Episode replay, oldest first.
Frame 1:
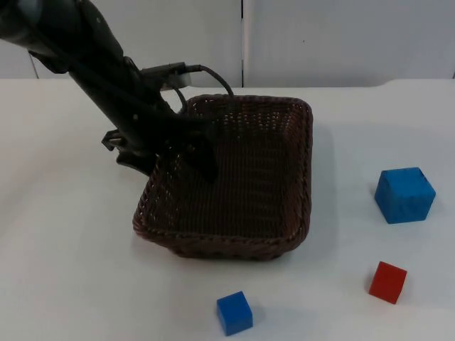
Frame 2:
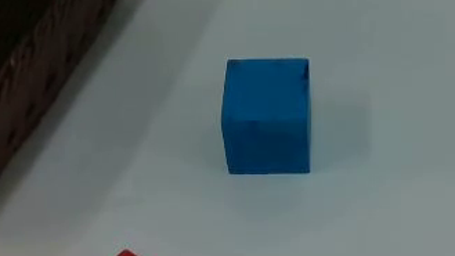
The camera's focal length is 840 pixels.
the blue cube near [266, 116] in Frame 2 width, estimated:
4.9 cm
